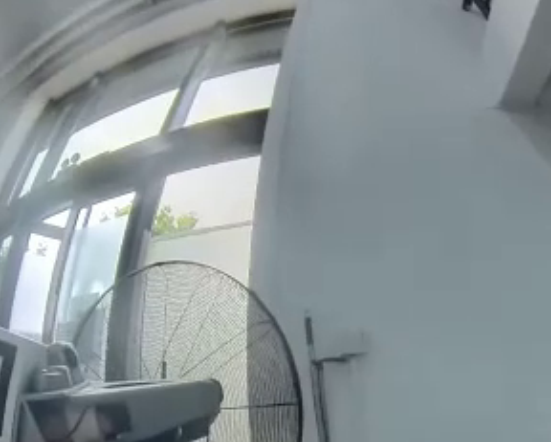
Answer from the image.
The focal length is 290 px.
[request] Camera-to-surface at column 337, row 219 range? Use meters. A rough figure will do.
[reply] 1.14 m
[request] how far away is the surface at column 152, row 414 from the camera in this shot
Use meters. A rough figure will do.
[reply] 0.16 m
[request] dist the surface at column 222, row 194 to the surface at column 352, row 129? Use meters. A rough figure will do.
[reply] 0.89 m
[request] Work out how far the surface at column 465, row 276 is from the surface at column 152, row 414. Use meters. A rough figure will do.
[reply] 1.00 m
